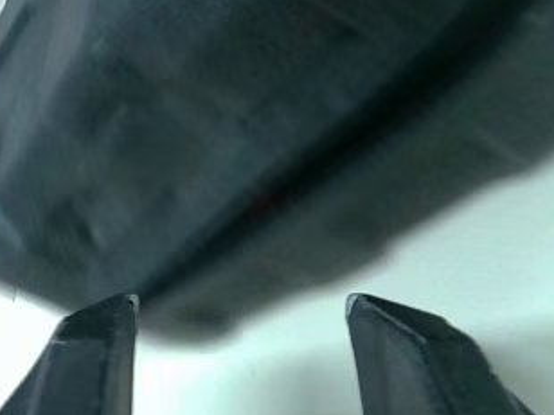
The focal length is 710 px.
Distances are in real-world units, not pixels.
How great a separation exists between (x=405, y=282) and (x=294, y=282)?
25mm

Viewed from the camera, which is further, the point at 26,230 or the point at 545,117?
the point at 26,230

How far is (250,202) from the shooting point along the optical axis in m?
0.121

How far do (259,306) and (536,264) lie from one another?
0.188ft

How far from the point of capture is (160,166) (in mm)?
121

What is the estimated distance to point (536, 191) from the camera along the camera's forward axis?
0.365ft

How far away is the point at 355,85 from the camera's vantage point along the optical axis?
0.345 feet

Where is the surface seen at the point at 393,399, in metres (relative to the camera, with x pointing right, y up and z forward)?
(0.015, -0.025, 0.092)

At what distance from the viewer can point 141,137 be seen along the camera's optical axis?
0.117 meters

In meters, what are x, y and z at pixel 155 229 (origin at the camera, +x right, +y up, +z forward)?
(-0.023, -0.004, 0.131)

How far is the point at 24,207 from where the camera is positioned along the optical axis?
136mm

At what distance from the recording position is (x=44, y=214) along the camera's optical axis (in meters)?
0.135

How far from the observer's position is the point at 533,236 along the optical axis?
0.356ft

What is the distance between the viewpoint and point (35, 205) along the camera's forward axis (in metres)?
0.134

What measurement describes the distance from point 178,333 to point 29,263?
3.7 centimetres

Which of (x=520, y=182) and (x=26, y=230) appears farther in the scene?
(x=26, y=230)

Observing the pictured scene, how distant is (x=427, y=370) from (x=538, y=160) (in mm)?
46

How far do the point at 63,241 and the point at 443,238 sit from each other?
0.072m

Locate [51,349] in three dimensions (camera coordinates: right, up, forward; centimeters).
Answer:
(-2.5, -1.6, 7.7)

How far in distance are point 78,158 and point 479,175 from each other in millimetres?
67
